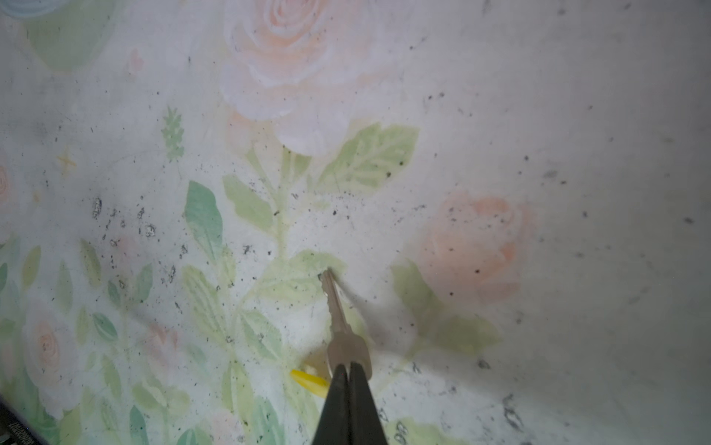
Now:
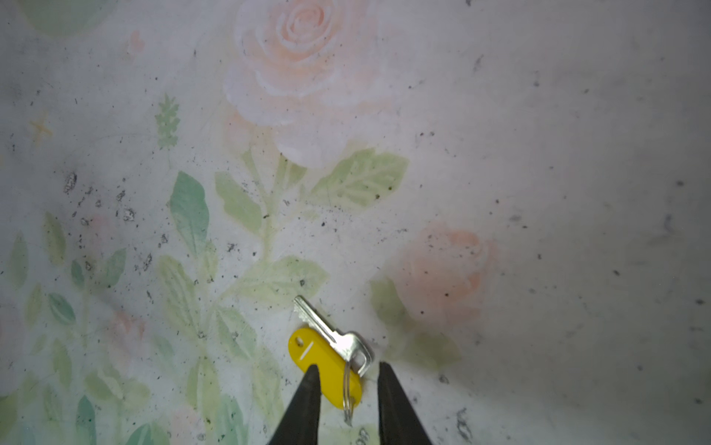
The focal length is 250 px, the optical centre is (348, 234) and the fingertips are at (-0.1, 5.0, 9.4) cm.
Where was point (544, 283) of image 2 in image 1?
[594, 244]
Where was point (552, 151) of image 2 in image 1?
[588, 88]
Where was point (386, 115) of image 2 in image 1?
[389, 84]
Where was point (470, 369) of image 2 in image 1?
[513, 351]
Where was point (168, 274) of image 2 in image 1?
[192, 284]
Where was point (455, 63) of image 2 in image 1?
[460, 9]
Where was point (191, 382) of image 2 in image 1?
[225, 386]
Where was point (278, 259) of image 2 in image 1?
[293, 255]
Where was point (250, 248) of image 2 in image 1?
[264, 247]
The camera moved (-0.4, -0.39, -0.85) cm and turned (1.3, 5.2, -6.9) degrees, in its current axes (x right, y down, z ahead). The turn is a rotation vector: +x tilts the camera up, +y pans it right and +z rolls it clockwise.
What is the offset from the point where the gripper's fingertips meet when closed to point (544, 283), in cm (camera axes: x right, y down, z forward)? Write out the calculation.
Match in image 1: (594, 244)
Lens distortion: small
With the camera's turn undone = (594, 244) rotated by (-1.3, -5.2, 6.9) degrees = (550, 275)
Shift in y = 275 - 283 = -8 px, too small to triangulate
Depth: about 11.2 cm
Right of the camera: about 8.8 cm
Down from the camera: about 2.0 cm
Offset = (right, down, depth) - fingertips = (8.8, 2.0, 11.2) - (-0.1, 5.0, 9.4) = (8.9, -3.0, 1.8) cm
Is that point where the fingertips would close? no
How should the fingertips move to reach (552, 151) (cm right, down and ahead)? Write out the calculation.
Match in image 1: (588, 88)
Lens distortion: small, but non-square pixels can throw off triangulation
Depth: about 11.1 cm
Right of the camera: about 9.1 cm
Down from the camera: about -3.5 cm
Offset = (right, down, depth) - fingertips = (9.1, -3.5, 11.1) - (-0.1, 5.0, 9.4) = (9.2, -8.5, 1.7) cm
Is that point where the fingertips would close? no
